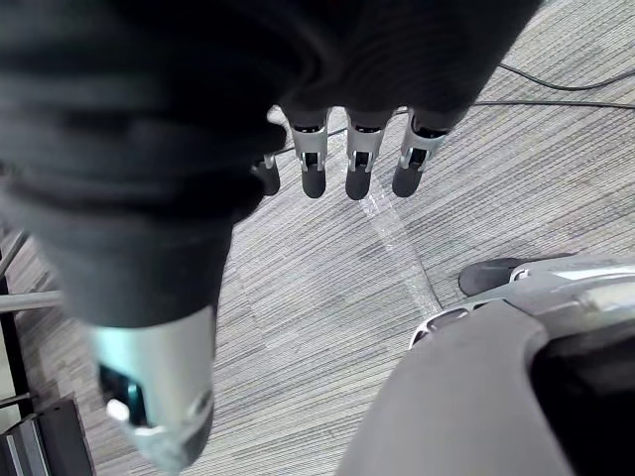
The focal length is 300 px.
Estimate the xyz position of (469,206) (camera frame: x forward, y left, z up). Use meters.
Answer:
(0.533, -0.283, 0.075)

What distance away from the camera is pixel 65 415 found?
1007mm

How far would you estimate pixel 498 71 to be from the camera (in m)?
0.512

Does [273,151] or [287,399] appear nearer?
[273,151]

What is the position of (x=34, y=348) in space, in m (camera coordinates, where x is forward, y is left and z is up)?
(1.131, 1.057, -0.383)

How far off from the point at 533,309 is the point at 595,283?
1.39 inches

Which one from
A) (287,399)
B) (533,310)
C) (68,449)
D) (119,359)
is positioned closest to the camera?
(119,359)

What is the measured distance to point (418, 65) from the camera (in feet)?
0.239

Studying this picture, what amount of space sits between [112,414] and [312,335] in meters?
0.625

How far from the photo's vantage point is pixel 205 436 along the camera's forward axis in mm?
78

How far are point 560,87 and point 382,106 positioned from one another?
588 millimetres

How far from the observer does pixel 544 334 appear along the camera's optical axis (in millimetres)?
103

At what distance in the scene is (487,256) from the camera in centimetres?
52.3

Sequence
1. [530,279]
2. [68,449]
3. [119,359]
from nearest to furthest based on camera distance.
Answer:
[119,359] → [530,279] → [68,449]

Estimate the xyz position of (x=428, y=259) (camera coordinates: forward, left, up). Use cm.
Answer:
(56.3, -22.1, -2.0)

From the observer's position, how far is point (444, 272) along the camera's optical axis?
55.1cm

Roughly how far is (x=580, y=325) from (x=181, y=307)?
136mm

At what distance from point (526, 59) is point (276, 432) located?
2.956 ft

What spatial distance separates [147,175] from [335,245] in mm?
597

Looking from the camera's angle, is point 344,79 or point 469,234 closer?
point 344,79

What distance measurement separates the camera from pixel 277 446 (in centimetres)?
71.2

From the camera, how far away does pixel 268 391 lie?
2.374ft

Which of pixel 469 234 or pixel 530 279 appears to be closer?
pixel 530 279
